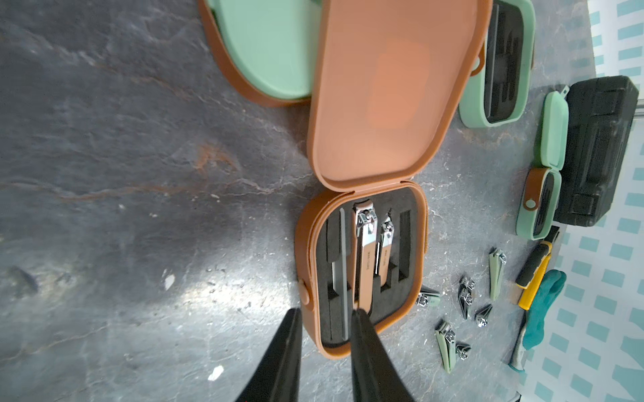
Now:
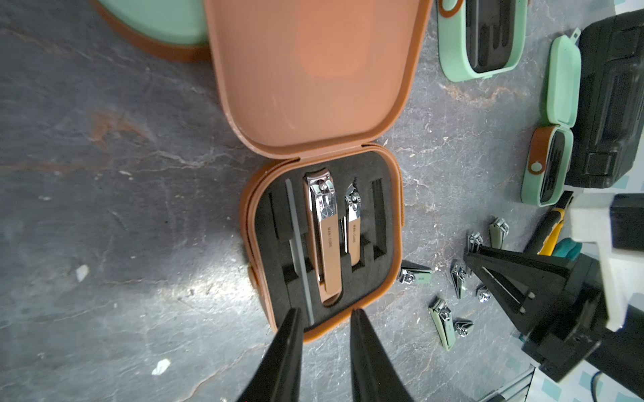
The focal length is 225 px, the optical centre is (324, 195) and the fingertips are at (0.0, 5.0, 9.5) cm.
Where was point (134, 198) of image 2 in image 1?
[218, 218]
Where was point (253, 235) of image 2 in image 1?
[314, 256]
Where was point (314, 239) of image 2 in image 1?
[355, 262]
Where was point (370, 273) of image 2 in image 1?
[394, 295]
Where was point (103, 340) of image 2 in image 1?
[175, 344]
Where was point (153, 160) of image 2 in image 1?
[237, 186]
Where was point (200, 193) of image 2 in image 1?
[268, 215]
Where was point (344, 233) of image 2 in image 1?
[377, 257]
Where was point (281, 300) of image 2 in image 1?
[324, 316]
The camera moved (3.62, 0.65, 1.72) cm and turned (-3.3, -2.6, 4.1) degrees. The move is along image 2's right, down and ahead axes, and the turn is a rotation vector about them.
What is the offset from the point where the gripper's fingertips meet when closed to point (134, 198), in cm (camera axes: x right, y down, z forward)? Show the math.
Match in image 1: (218, 218)
Lens distortion: small
Without the rotation = (218, 218) rotated by (3.3, 2.6, -4.1) degrees = (232, 212)
Disparity in x = 232 − 134 = 98 px
Pixels from centre = 232 − 324 = -92 px
Depth = (focal length × move right − pixels from centre × move ahead) ÷ disparity = (225 × 3.62 − (-92) × 1.72) ÷ 98 = (814.5 − (-158.24)) ÷ 98 = 972.74 ÷ 98 = 9.9 cm
Right of the camera = (x − centre x) × depth ÷ focal length = (134 − 324) × 9.9 ÷ 225 = -8.4 cm
Down from the camera = (y − centre y) × depth ÷ focal length = (198 − 195) × 9.9 ÷ 225 = 0.1 cm
From the fingertips = (right, down, depth) − fingertips = (-8.4, 0.1, 9.9) − (0.0, 5.0, 9.5) = (-8.4, -4.9, 0.4) cm
Between the fingers? no
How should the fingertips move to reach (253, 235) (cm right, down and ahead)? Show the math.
Match in image 1: (314, 256)
Lens distortion: small
Without the rotation = (314, 256) rotated by (3.3, 2.6, -4.1) degrees = (328, 242)
Disparity in x = 328 − 253 = 75 px
Pixels from centre = 328 − 324 = 4 px
Depth = (focal length × move right − pixels from centre × move ahead) ÷ disparity = (225 × 3.62 − 4 × 1.72) ÷ 75 = (814.5 − 6.88) ÷ 75 = 807.62 ÷ 75 = 10.8 cm
Right of the camera = (x − centre x) × depth ÷ focal length = (253 − 324) × 10.8 ÷ 225 = -3.4 cm
Down from the camera = (y − centre y) × depth ÷ focal length = (235 − 195) × 10.8 ÷ 225 = 1.9 cm
From the fingertips = (right, down, depth) − fingertips = (-3.4, 1.9, 10.8) − (0.0, 5.0, 9.5) = (-3.4, -3.1, 1.3) cm
Between the fingers? no
